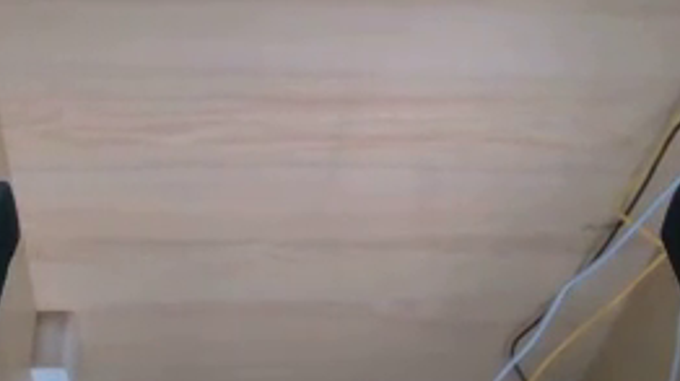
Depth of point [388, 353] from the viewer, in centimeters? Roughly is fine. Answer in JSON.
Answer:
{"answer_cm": 108}
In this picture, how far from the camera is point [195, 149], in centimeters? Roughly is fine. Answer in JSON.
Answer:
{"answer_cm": 80}
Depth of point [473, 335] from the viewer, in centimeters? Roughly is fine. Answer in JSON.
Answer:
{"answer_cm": 108}
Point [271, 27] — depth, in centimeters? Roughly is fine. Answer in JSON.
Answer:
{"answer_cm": 72}
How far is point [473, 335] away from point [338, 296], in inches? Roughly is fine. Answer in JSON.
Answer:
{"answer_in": 8}
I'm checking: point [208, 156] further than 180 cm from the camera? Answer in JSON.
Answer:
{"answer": false}
